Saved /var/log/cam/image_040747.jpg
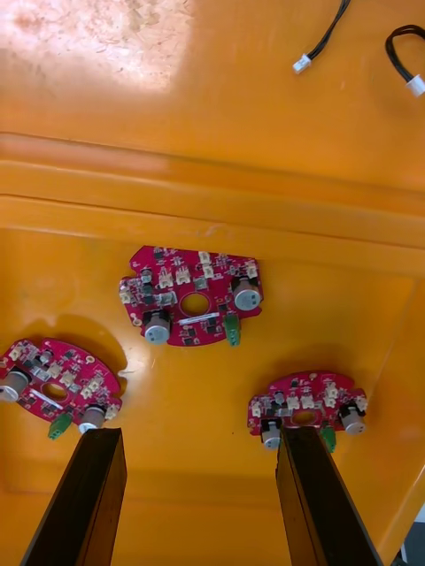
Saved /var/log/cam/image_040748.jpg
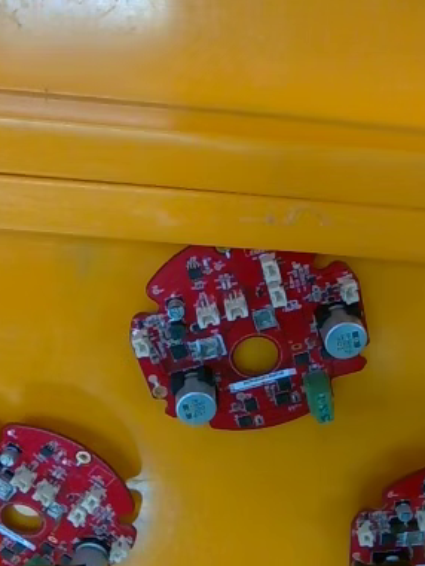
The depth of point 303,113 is 21.5 cm.
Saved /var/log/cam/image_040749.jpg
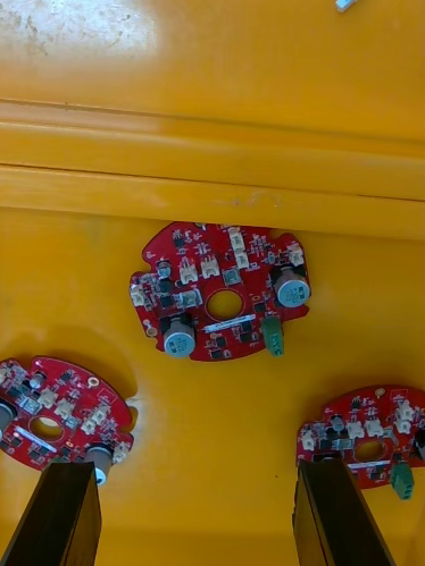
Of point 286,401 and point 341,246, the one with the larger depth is point 286,401.
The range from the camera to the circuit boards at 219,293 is 23.9 cm.
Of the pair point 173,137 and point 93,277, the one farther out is point 93,277.
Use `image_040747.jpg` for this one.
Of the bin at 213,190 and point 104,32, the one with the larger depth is point 104,32.
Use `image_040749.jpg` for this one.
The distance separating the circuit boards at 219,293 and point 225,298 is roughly 0.5 cm.
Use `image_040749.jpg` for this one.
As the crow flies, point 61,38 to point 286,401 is 22.7 cm.
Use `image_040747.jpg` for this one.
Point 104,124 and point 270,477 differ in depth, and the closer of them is point 104,124.
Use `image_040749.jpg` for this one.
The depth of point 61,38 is 19.4 cm.
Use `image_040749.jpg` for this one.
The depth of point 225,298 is 24.0 cm.
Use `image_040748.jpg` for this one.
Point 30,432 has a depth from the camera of 23.5 cm.
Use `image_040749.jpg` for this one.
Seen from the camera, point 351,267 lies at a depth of 24.2 cm.
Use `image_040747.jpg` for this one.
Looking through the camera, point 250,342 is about 25.7 cm away.
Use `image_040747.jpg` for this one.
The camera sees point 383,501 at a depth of 25.6 cm.
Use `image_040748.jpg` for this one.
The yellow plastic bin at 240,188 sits 15.9 cm from the camera.
